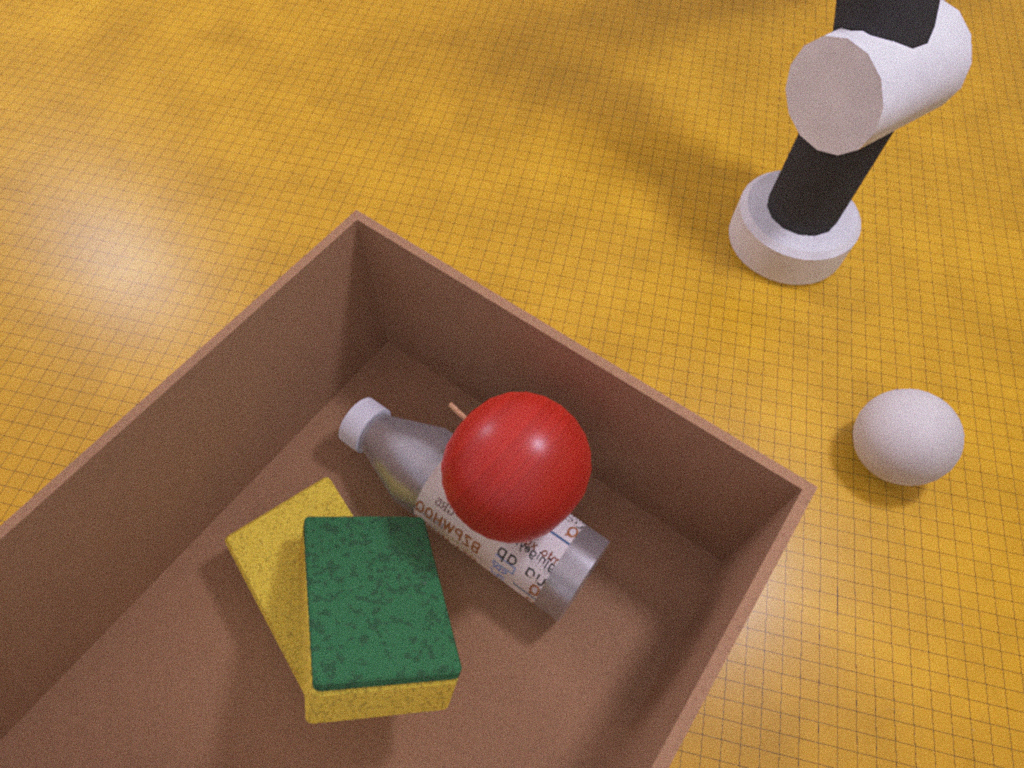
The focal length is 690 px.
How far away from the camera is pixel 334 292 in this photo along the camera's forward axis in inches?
14.86

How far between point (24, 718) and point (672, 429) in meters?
0.35

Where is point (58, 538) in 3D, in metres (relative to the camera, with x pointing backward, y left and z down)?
(-0.301, 0.198, 0.067)

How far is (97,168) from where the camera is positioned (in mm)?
536

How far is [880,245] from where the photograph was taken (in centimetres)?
51.5

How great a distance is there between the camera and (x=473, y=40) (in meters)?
0.62

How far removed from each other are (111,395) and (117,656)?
164 mm

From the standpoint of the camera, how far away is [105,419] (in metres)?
0.43

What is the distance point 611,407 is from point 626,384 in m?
0.03

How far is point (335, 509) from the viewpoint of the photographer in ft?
1.21

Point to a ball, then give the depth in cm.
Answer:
(908, 437), 38.1 cm

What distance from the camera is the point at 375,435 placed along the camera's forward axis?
0.39m

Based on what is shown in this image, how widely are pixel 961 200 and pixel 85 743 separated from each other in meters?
0.68

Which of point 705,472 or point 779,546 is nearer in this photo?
point 779,546

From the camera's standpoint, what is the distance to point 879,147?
16.09 inches

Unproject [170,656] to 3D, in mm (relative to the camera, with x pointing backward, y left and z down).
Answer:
(-363, 179, 143)

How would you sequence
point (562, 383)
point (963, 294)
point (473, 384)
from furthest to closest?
point (963, 294)
point (473, 384)
point (562, 383)

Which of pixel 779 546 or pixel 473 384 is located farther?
pixel 473 384
